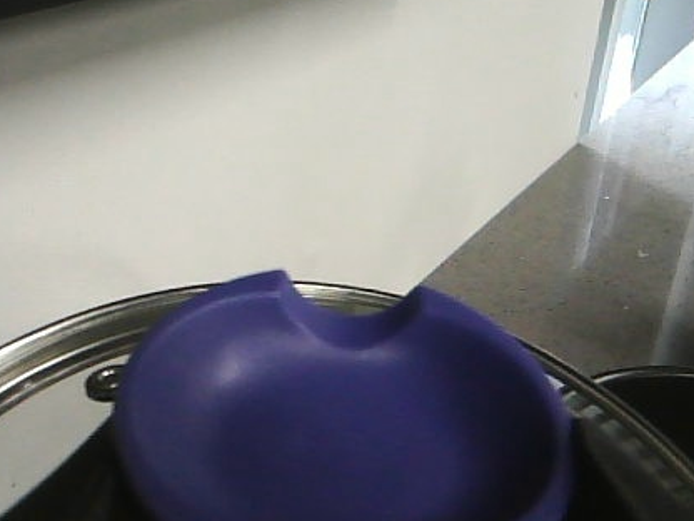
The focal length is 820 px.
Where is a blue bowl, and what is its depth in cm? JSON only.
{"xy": [361, 468], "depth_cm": 10.7}
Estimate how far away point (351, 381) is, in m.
0.119
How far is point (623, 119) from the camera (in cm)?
97.7
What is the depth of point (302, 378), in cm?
11.8
